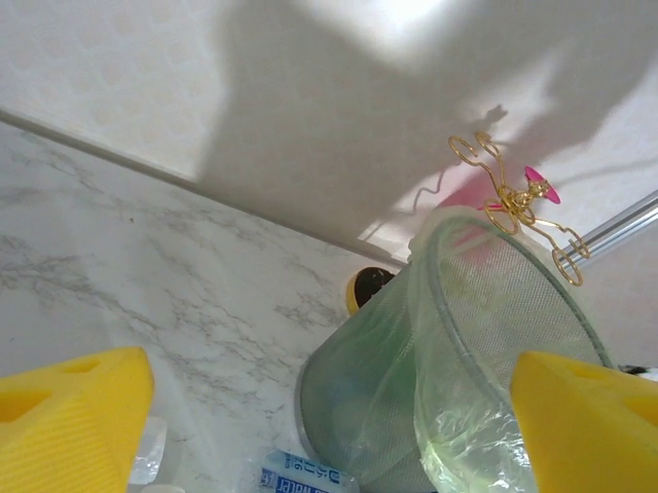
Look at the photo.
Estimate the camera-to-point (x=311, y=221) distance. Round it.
73 cm
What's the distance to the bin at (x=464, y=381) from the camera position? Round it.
30 cm
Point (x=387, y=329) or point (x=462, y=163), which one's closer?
Point (x=387, y=329)
